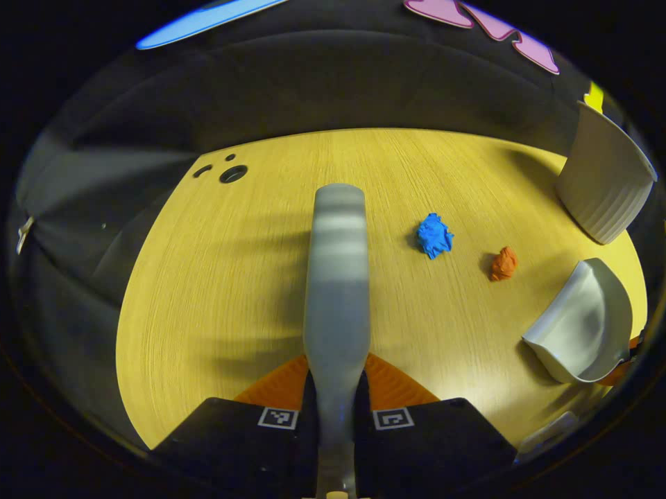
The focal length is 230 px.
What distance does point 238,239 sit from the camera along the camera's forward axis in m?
0.24

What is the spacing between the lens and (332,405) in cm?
8.7

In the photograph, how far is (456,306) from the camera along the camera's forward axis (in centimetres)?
17.8

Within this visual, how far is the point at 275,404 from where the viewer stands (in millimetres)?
75

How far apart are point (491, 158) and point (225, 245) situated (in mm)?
470

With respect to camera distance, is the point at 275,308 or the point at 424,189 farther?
the point at 424,189

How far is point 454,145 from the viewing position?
339mm

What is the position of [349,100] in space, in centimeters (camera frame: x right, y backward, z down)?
(2.9, -30.1, -29.1)

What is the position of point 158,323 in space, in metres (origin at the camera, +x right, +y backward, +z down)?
(-0.202, -0.184, 0.096)

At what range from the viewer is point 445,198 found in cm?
26.0

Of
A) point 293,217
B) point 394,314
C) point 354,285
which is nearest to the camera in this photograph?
point 354,285

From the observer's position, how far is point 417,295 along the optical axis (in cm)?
19.1

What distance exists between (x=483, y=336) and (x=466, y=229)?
13.9cm

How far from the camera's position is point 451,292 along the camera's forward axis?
187 mm

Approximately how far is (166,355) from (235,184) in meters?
0.29

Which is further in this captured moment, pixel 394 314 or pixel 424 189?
pixel 424 189

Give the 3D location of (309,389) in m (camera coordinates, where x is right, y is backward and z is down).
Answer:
(-0.012, -0.092, 0.081)

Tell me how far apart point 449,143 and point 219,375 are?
1.739ft

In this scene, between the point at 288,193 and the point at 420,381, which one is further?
the point at 288,193

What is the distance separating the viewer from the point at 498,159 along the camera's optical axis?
0.30 meters

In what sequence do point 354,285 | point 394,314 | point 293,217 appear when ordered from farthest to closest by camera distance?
point 293,217 > point 394,314 > point 354,285

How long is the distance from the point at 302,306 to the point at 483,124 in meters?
0.52

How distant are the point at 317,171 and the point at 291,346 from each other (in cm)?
26.1
